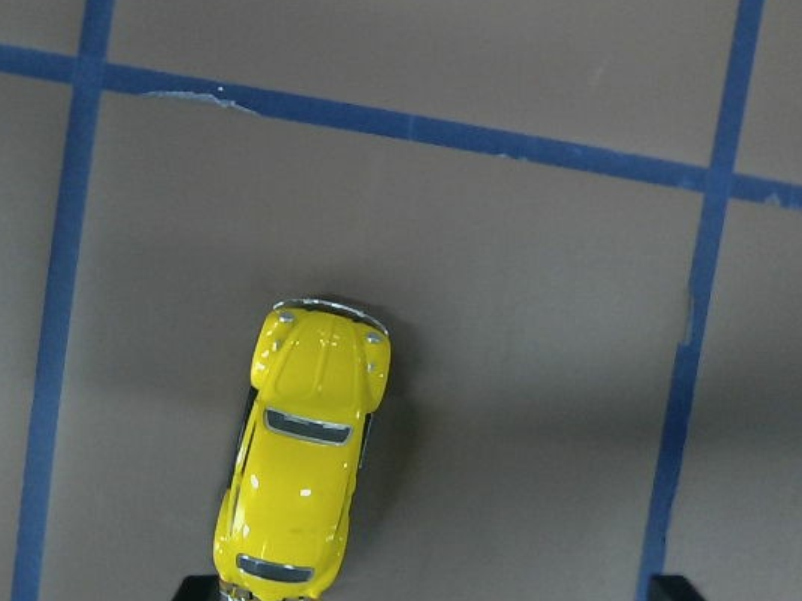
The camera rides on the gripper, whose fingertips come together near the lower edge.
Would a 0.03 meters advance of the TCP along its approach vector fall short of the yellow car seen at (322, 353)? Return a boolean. True
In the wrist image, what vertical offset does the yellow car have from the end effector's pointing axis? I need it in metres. 0.05 up
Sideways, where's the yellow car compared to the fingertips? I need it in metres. 0.03 left
